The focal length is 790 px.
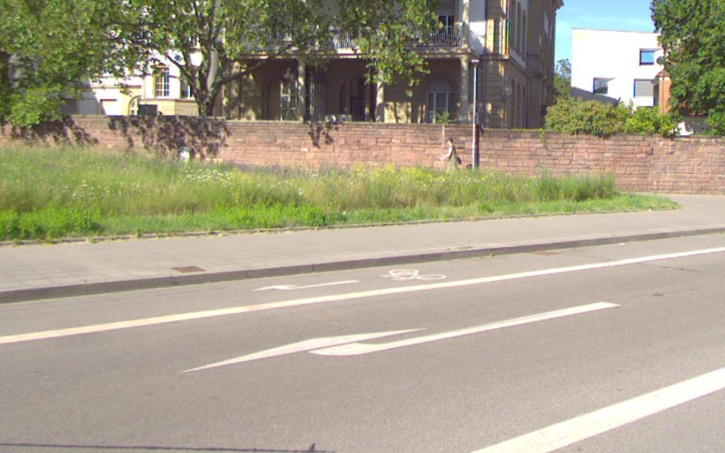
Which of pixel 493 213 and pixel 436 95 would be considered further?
pixel 436 95

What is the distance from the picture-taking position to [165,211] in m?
14.4

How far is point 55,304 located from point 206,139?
2510 cm

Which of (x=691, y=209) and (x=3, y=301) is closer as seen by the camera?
(x=3, y=301)

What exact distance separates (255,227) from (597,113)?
19740mm

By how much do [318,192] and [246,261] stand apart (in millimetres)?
6842

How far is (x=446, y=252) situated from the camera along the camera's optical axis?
1221 cm

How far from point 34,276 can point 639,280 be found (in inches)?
285

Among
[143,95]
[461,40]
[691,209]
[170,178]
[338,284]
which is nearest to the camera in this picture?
[338,284]

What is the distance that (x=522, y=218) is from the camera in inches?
660

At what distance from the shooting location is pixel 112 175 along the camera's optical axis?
53.5ft

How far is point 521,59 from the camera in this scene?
48.5 meters

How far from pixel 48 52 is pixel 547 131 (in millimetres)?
21882

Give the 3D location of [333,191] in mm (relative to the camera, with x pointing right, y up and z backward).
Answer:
(-607, 729, -16850)

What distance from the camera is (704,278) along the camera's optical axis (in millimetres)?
10211

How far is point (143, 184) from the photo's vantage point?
1509 centimetres

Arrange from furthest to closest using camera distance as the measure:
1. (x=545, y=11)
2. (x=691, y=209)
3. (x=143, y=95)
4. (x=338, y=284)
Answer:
(x=143, y=95)
(x=545, y=11)
(x=691, y=209)
(x=338, y=284)

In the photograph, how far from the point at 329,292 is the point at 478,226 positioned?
270 inches

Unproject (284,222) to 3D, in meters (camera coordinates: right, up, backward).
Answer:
(-1.36, 0.07, -13.90)

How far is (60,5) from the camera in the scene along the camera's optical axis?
91.1 ft

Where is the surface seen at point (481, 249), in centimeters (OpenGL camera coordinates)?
(193, -35, -1269)

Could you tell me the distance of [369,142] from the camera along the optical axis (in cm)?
3055

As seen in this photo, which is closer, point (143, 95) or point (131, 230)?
point (131, 230)
